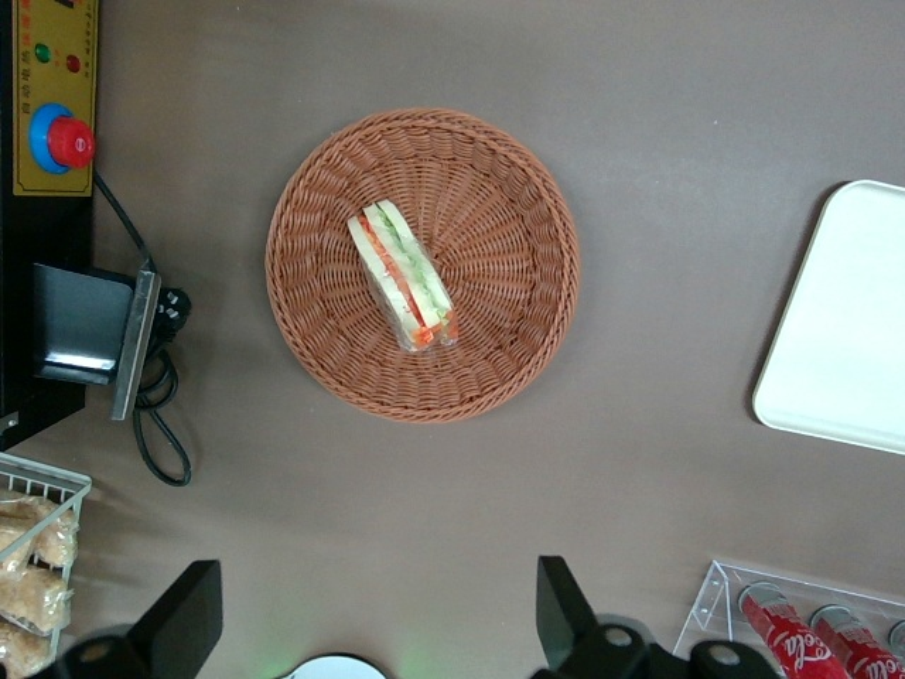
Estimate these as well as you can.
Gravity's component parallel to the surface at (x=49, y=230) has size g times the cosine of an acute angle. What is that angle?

4°

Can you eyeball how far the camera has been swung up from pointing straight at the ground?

14°

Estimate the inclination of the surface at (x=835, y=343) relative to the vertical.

90°

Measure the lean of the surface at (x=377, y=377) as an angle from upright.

53°

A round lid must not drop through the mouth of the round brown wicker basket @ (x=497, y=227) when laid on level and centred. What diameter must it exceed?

28 cm

